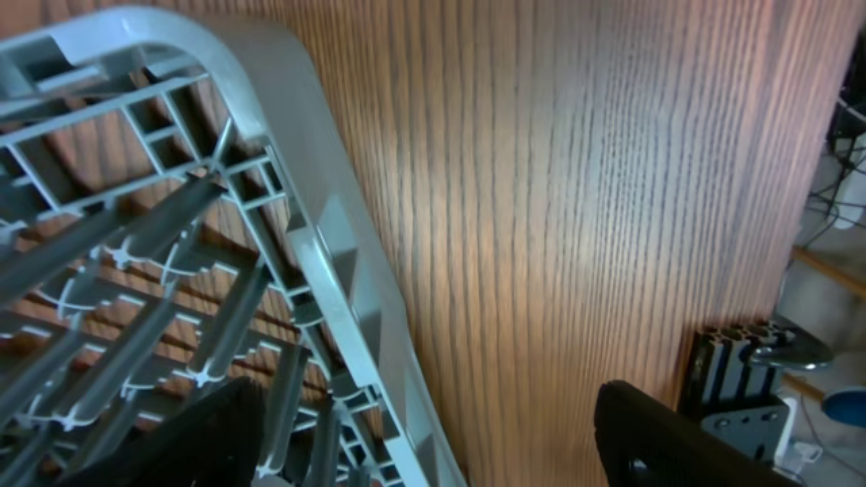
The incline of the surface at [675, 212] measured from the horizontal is 0°.
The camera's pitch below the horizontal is 66°.
